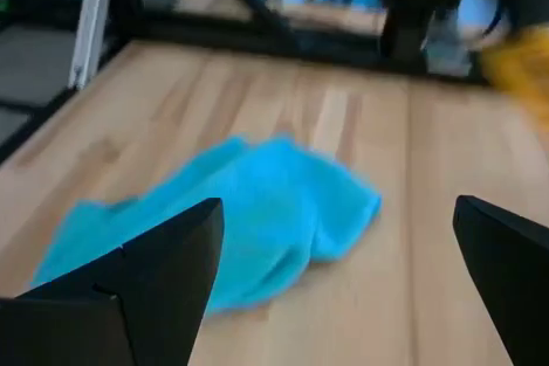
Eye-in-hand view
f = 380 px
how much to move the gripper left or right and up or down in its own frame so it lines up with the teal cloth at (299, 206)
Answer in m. The alignment correction needed for the teal cloth at (299, 206) in gripper coordinates is 0.021 m left and 0.080 m down.
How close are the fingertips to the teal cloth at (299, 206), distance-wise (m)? The separation between the fingertips and the teal cloth at (299, 206) measures 0.174 m.
